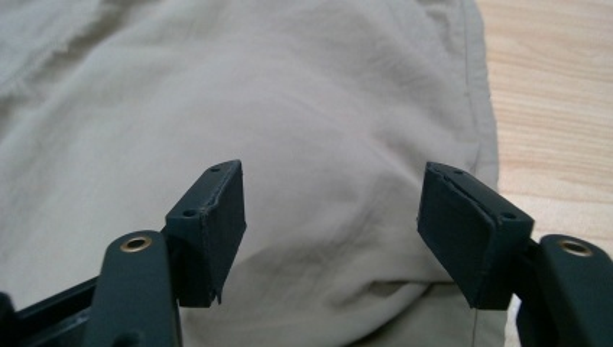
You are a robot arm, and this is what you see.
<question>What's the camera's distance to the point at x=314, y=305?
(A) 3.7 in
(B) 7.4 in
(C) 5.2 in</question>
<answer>A</answer>
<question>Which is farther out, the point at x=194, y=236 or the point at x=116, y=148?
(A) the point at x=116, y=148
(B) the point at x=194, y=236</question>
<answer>A</answer>
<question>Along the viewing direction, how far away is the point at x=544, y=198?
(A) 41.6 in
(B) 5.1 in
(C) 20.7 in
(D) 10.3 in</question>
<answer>B</answer>
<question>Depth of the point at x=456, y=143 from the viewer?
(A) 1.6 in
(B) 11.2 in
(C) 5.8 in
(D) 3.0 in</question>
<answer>C</answer>
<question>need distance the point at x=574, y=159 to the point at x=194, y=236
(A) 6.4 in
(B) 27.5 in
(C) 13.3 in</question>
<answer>A</answer>
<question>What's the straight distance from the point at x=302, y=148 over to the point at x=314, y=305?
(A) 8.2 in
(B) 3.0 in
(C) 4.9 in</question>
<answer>B</answer>
